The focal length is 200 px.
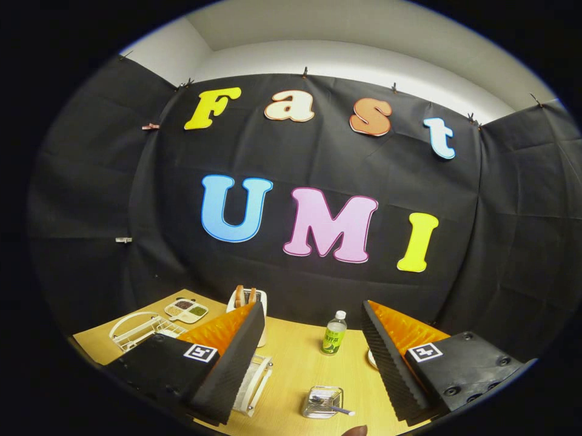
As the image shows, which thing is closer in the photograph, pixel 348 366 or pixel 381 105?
pixel 348 366

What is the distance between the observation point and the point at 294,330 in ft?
2.090

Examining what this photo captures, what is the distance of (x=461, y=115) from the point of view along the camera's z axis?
2.241 feet

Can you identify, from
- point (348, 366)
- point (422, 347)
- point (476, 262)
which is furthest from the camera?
point (476, 262)

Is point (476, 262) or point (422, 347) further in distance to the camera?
point (476, 262)

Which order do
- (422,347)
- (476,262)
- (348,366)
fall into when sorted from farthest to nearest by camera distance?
(476,262) → (348,366) → (422,347)

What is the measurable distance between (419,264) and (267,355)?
747 mm

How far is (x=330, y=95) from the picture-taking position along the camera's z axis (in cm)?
77.0

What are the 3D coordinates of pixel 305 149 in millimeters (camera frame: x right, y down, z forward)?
(55, -326, 781)

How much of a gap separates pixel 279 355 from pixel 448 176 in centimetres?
110.1

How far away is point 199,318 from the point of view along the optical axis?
600 mm

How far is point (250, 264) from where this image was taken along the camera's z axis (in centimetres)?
80.4

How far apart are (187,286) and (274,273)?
1.614 feet

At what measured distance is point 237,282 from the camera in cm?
81.2

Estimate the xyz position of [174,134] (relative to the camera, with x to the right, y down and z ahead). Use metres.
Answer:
(-0.653, -0.526, 0.860)

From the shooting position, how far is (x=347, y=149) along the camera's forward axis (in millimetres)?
762

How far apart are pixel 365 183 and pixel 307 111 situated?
18.10 inches

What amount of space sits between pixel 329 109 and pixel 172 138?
0.828 metres

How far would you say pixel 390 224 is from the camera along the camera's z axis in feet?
2.432

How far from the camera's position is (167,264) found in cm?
86.9

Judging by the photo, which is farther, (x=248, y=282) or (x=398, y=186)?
(x=248, y=282)

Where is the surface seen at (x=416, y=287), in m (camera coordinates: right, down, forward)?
(0.564, 0.369, 0.725)

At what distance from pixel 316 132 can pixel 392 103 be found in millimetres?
455
